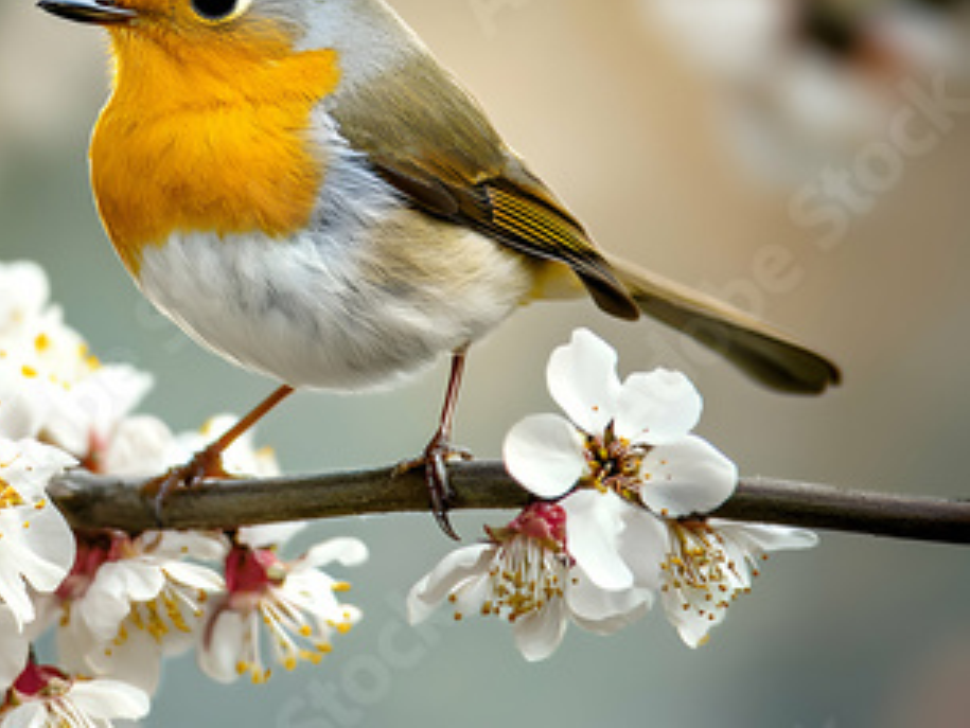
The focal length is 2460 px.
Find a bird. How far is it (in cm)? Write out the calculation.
Pixel: (332, 185)
Edges: (39, 1), (822, 389)
Size in the image = √((822 - 39)² + (389 - 1)²) = 874 px
Actual size ≈ 13.4 cm
Depth = focal length · actual size / size in the image = 2460 · 13.4 / 874 = 37.7 cm
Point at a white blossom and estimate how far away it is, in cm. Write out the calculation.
Pixel: (618, 459)
Edges: (574, 335), (653, 583)
Size in the image = √((653 - 574)² + (583 - 335)²) = 260 px
Actual size ≈ 3.5 cm
Depth = focal length · actual size / size in the image = 2460 · 3.5 / 260 = 33.1 cm
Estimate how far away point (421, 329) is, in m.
0.38
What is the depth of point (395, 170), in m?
0.39
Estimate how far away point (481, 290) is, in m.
0.39
